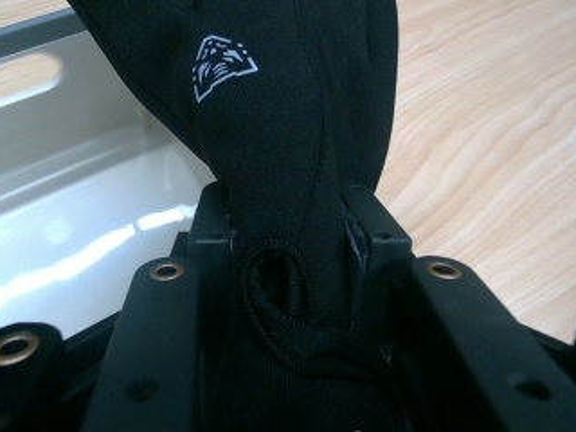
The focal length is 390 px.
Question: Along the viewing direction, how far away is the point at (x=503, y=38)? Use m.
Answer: 0.37 m

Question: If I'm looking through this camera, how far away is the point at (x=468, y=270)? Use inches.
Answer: 3 in

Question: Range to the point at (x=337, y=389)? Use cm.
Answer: 8 cm

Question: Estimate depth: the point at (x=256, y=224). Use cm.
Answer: 9 cm

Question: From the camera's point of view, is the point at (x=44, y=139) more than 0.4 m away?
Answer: no

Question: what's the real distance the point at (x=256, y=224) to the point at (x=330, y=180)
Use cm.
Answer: 2 cm

